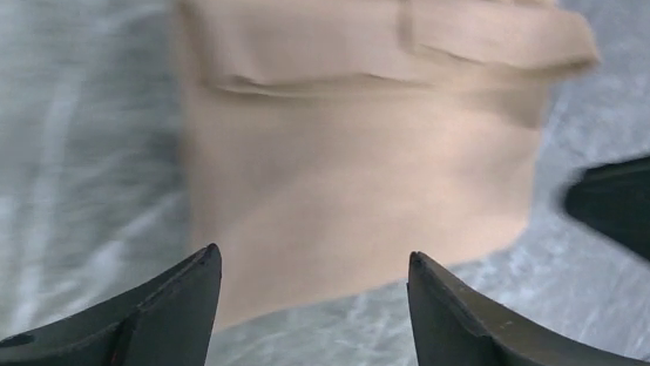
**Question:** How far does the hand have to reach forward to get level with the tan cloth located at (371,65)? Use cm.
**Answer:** Approximately 10.9 centimeters

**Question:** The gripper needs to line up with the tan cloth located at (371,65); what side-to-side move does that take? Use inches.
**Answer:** 0.9 inches to the right

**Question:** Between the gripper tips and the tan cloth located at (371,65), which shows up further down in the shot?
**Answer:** The gripper tips

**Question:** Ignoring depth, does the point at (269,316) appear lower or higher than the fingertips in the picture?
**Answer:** Lower

